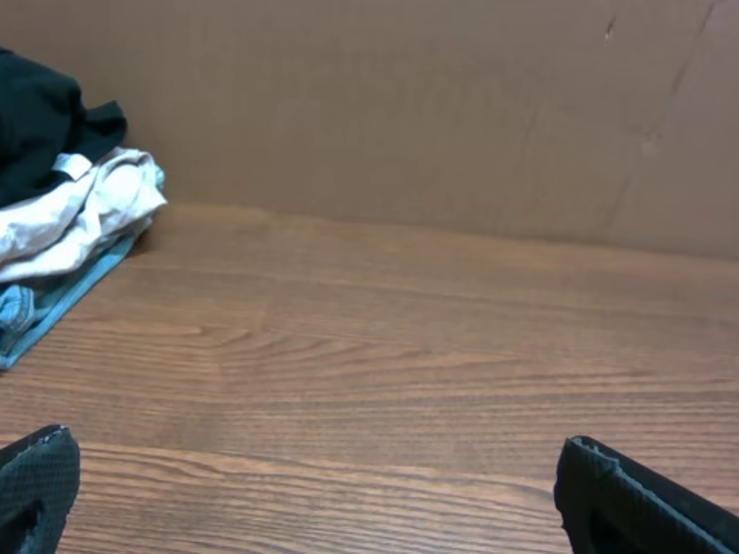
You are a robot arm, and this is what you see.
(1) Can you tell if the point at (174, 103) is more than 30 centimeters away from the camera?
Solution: yes
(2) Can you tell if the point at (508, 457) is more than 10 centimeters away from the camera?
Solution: yes
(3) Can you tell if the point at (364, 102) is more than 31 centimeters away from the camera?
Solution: yes
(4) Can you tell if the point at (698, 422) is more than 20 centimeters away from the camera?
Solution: yes
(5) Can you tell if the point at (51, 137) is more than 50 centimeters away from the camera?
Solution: no
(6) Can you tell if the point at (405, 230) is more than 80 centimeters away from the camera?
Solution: no
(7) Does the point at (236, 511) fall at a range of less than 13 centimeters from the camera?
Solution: no
